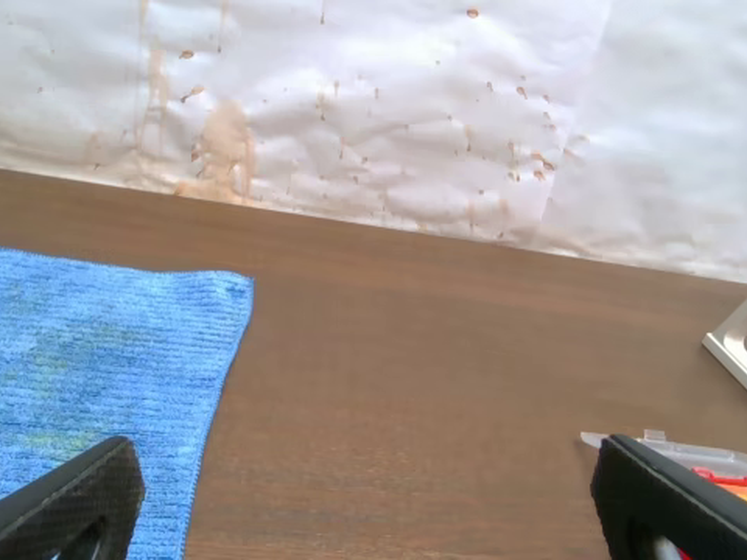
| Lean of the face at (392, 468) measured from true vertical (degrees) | 90 deg |
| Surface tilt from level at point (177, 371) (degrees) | 0 deg |
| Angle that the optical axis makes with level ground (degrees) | 29 deg |
